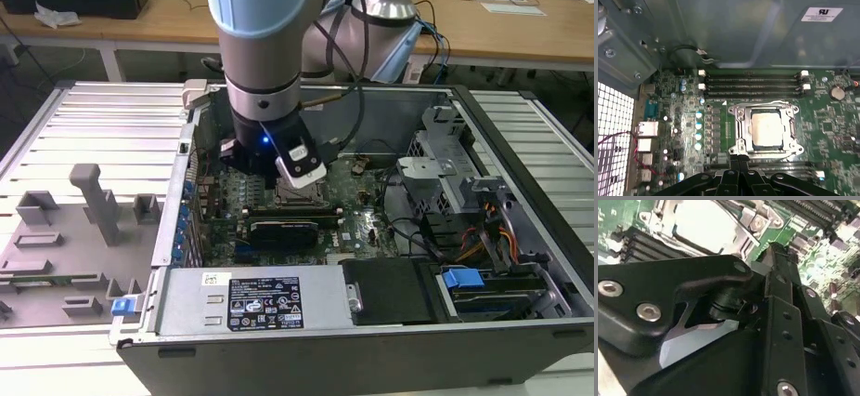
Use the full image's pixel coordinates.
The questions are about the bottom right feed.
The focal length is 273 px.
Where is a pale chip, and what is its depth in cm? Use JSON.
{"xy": [703, 220], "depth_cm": 20.6}
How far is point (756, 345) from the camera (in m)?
0.081
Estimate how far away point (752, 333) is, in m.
0.086
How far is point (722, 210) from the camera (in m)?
0.198
